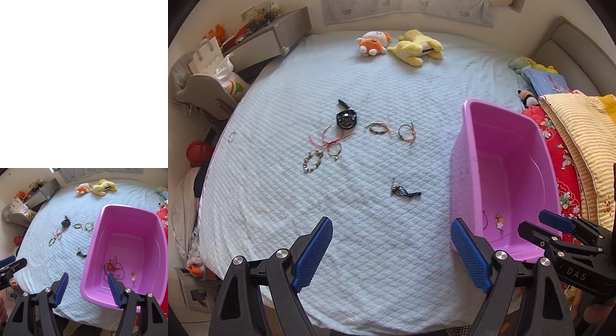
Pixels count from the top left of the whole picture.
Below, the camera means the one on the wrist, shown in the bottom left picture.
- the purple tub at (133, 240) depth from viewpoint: 14.6 inches
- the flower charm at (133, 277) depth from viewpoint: 12.0 inches
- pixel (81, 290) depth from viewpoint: 7.6 inches
